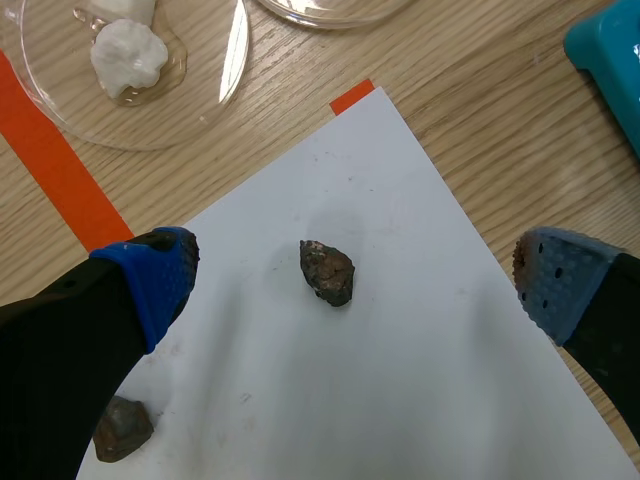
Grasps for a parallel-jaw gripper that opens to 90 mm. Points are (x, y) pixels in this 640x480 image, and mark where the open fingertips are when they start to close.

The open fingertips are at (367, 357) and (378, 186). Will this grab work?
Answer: No

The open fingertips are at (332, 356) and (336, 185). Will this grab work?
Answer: Yes

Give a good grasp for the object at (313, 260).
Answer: [[275, 279], [380, 264]]

